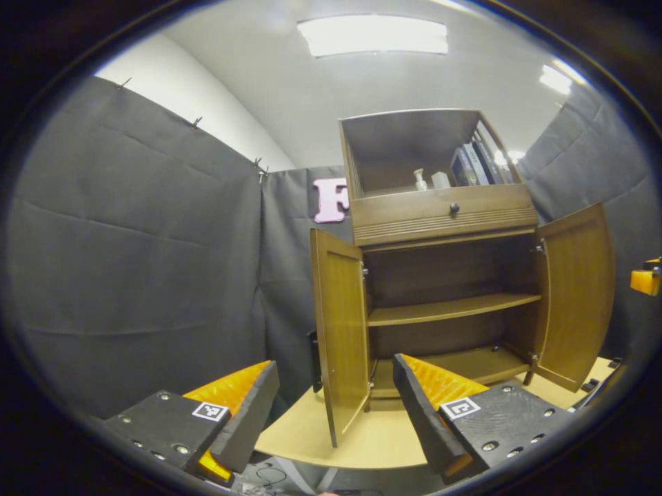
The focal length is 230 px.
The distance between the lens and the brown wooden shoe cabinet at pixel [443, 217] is 60cm.
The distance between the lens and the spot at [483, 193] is 57cm.
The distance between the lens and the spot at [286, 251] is 148cm.
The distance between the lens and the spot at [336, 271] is 46cm.
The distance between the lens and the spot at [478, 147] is 73cm.
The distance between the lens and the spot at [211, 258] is 107cm.
